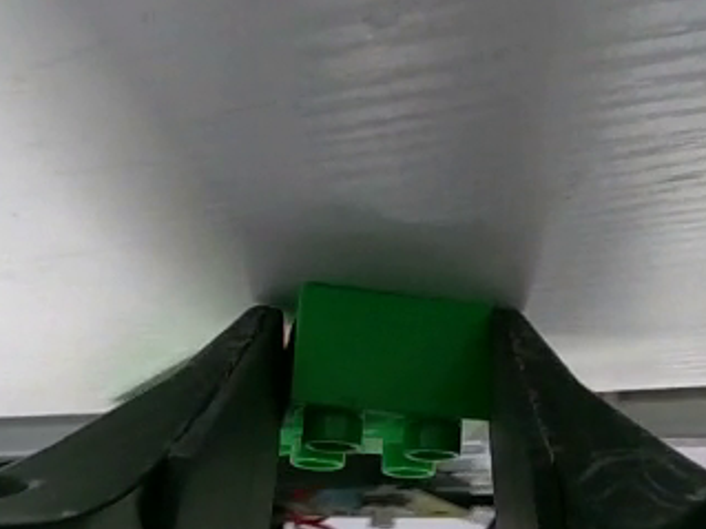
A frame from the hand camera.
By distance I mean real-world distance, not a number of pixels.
point (620, 133)–point (7, 113) distance	6.6 centimeters
point (620, 133) z-depth	8.9 centimeters
point (133, 237) distance from lens	12.6 centimeters
straight-line distance point (565, 457) to point (133, 237)	7.1 centimeters
point (565, 457) camera distance	8.2 centimeters
